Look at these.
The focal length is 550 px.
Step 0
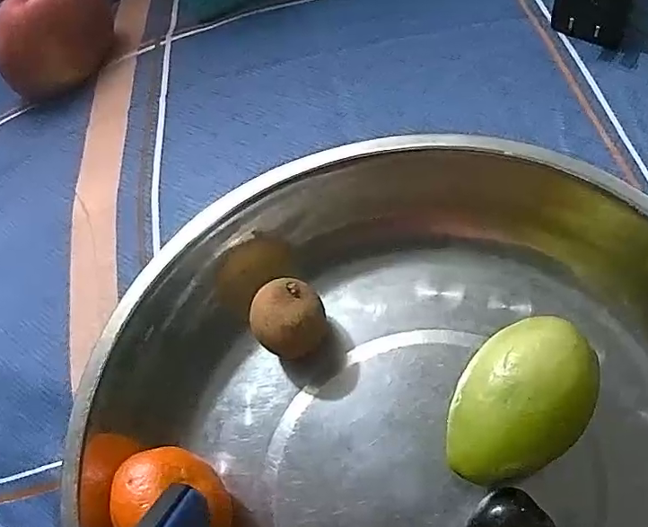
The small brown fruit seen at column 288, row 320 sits 17.7 cm from the camera.
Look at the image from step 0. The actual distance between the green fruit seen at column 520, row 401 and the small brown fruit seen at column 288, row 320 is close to 7.8 cm.
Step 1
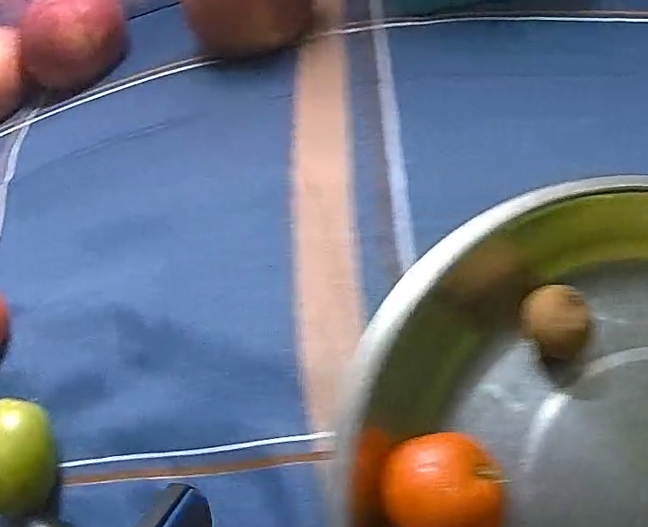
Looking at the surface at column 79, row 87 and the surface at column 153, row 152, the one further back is the surface at column 79, row 87.
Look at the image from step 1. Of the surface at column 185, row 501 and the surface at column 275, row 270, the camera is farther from the surface at column 275, row 270.
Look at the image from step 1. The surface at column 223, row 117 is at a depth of 28.4 cm.
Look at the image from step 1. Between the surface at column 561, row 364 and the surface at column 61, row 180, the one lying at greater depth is the surface at column 61, row 180.
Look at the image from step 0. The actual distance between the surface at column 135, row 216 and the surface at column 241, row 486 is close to 12.5 cm.
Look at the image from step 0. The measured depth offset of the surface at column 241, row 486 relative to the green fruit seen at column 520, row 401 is 4.2 cm.
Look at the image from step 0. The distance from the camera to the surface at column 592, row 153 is 20.7 cm.
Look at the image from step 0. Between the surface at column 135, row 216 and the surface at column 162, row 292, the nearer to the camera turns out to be the surface at column 162, row 292.
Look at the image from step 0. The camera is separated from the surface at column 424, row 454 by 16.8 cm.
